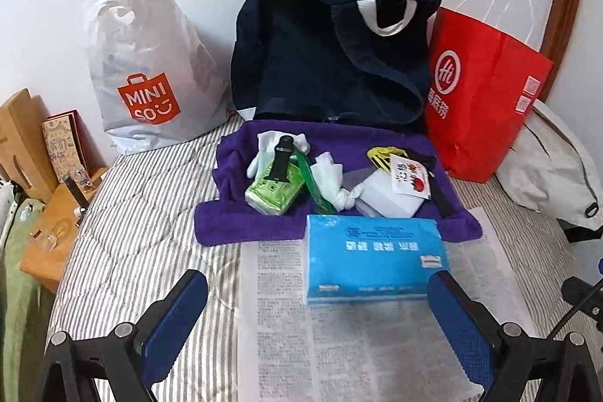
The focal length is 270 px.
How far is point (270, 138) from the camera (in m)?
0.386
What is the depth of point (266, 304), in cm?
27.4
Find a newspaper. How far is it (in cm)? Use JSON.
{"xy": [337, 367], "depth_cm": 23.1}
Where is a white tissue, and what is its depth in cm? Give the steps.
Pixel: (327, 175)
Opposite edges: (315, 164), (354, 201)
Size in the image = sqrt((354 - 315)^2 + (201 - 164)^2) = 54 px
Physical size ≈ 7.3 cm
Distance = focal length * physical size / size in the image = 270 * 7.3 / 54 = 36.5 cm
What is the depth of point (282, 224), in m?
0.313
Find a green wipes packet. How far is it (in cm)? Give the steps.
Pixel: (269, 197)
Opposite edges: (261, 176), (293, 200)
Size in the image = sqrt((293 - 261)^2 + (200 - 176)^2) = 40 px
Physical size ≈ 5.1 cm
Distance = focal length * physical size / size in the image = 270 * 5.1 / 40 = 34.4 cm
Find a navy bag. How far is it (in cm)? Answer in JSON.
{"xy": [313, 54], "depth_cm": 44.9}
